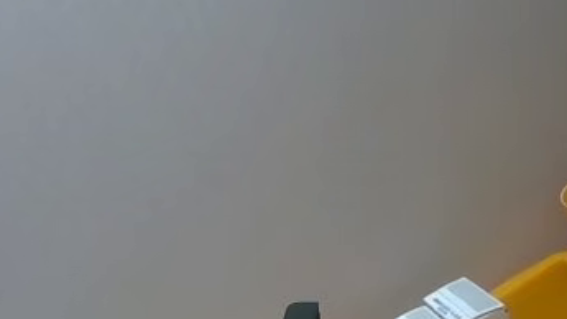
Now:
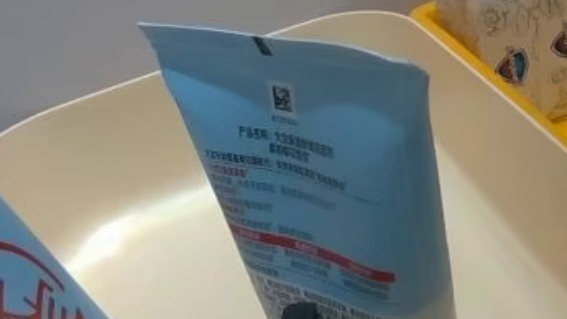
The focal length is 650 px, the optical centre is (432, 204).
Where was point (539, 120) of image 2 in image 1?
out of view
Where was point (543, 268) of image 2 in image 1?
out of view
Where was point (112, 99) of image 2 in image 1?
out of view
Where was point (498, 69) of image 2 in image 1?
out of view
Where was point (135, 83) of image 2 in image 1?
out of view
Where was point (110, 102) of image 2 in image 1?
out of view
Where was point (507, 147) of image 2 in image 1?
out of view
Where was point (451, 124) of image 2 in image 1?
out of view
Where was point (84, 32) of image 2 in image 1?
out of view
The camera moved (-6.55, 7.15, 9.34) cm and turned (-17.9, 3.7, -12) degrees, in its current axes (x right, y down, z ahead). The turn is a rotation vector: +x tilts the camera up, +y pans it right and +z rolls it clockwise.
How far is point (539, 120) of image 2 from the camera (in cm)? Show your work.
Same point in image 1: out of view, so can't triangulate
Depth ≈ 27.1 cm
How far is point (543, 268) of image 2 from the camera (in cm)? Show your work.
Same point in image 1: out of view, so can't triangulate
Depth ≈ 29.2 cm
